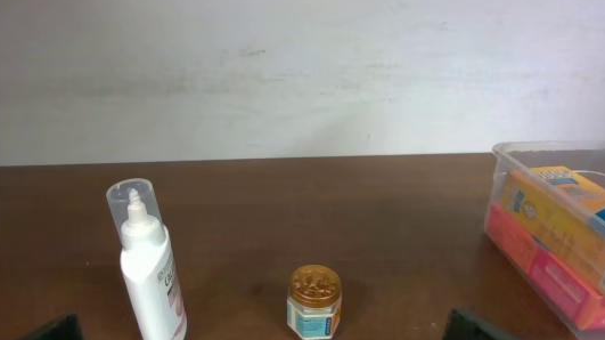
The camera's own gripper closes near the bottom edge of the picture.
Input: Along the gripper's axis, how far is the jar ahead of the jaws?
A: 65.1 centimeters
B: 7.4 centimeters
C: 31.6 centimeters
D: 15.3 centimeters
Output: D
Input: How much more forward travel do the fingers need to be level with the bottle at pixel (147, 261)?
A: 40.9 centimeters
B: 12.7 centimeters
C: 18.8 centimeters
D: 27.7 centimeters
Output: B
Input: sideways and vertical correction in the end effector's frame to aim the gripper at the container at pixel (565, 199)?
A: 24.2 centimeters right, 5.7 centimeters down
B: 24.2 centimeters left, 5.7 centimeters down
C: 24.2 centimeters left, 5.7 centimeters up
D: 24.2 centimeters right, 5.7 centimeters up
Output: A
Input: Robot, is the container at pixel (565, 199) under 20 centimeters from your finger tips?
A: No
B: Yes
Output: A
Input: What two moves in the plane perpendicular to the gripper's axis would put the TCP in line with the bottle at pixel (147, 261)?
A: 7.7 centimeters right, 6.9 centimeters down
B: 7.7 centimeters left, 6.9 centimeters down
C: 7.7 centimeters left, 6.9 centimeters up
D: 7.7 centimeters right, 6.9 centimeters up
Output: B
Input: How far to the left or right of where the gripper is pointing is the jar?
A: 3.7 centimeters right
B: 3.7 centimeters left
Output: A
